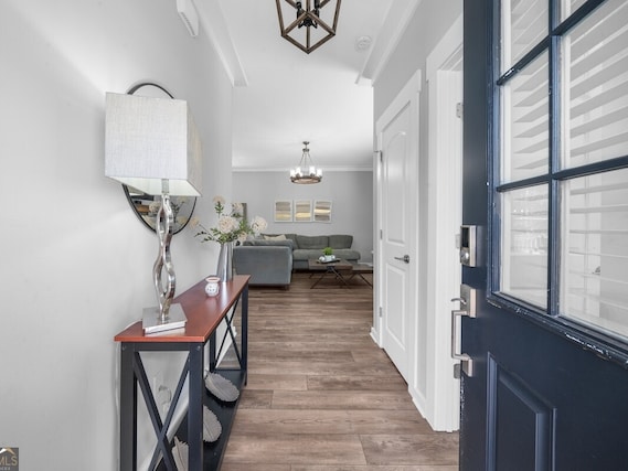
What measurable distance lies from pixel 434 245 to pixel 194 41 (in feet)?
6.45

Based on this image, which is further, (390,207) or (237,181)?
(237,181)

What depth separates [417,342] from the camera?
6.67 ft

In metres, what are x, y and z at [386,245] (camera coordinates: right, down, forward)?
(0.63, 0.09, 2.71)

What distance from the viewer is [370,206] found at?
8.54 m

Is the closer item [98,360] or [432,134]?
[98,360]

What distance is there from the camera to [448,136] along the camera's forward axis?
1.75 metres

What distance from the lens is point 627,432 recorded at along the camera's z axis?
1.39 feet

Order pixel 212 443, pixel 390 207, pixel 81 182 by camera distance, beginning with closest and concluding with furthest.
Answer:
1. pixel 81 182
2. pixel 212 443
3. pixel 390 207

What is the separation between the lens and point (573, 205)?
55 centimetres

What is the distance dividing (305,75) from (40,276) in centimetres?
305

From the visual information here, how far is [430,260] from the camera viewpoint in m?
1.81

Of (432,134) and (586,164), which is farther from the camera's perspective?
(432,134)

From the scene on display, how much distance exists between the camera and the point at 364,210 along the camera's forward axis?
27.8 ft

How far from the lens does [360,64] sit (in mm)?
2957

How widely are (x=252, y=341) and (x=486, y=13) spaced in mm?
2950

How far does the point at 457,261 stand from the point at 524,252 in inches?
46.1

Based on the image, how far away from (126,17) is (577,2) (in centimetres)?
145

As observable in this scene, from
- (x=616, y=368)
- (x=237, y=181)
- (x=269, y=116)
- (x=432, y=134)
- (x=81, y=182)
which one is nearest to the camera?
(x=616, y=368)

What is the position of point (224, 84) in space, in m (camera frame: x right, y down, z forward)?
(-0.80, -1.35, 2.72)

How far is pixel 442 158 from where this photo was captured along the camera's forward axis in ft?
5.78

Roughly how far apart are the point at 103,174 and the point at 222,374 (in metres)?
1.66

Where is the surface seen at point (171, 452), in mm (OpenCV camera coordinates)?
(-609, 926, 1283)
